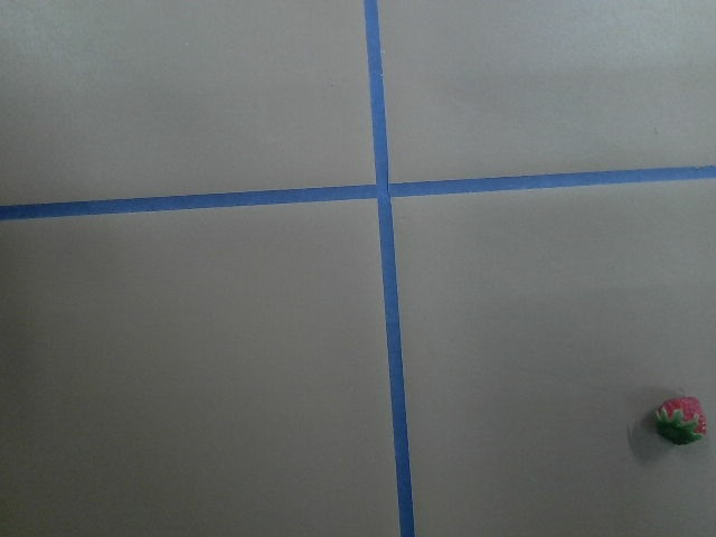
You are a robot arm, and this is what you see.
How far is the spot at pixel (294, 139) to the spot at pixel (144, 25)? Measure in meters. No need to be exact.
0.13 metres.
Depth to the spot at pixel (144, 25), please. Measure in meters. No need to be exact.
0.37 metres.
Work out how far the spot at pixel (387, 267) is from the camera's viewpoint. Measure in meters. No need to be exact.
0.37 metres.
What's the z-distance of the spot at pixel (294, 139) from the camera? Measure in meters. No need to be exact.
0.37 metres.
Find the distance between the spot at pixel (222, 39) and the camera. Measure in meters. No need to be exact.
0.37 metres.
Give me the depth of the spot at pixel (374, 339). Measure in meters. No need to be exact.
0.37 metres.
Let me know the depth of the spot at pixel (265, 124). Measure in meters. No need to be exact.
0.37 metres.
